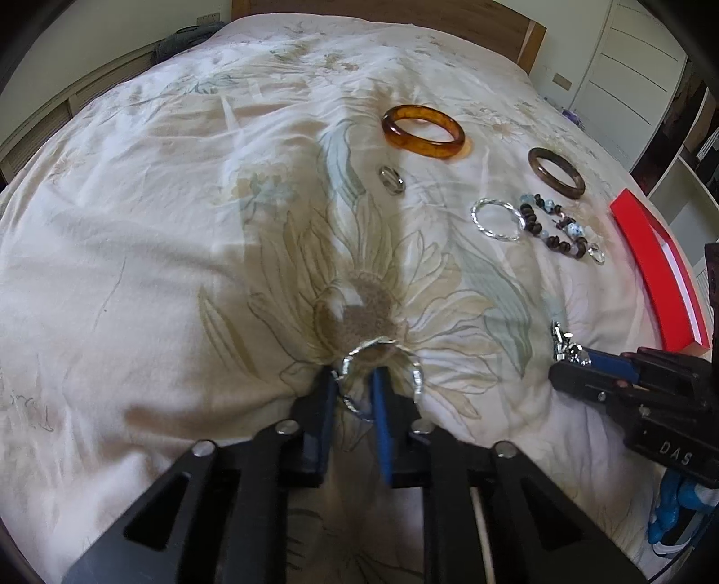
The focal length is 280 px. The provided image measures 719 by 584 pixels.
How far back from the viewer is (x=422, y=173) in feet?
0.588

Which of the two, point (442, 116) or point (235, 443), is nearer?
point (235, 443)

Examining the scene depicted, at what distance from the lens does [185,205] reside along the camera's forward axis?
106mm

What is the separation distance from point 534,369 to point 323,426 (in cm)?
10.6

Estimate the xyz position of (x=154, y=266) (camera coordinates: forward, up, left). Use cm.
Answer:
(8.4, 1.4, 7.6)

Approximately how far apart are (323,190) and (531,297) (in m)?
0.131

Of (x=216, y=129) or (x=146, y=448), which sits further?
(x=216, y=129)

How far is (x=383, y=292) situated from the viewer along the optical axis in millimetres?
124

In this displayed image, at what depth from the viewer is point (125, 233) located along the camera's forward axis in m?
0.095

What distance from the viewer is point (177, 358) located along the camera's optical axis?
70 mm

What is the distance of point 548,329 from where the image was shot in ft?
0.423

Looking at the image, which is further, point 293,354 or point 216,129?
point 216,129

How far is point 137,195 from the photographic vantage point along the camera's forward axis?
0.363ft

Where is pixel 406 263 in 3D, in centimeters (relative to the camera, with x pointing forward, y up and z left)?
(13.6, 1.9, -2.5)

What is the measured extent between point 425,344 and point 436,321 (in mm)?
12

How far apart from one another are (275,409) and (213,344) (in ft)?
0.091

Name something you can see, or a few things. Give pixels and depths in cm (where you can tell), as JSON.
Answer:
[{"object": "twisted silver bangle", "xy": [382, 375]}, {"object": "red box", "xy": [661, 270]}, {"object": "bedspread", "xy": [135, 225], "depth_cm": 9.9}]

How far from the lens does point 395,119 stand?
0.689ft
